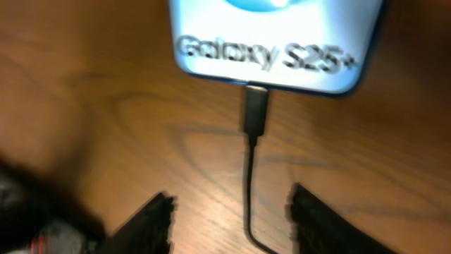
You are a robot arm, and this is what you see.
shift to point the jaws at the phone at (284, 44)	0.023 m to the right, 0.063 m up
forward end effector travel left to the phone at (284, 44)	0.017 m
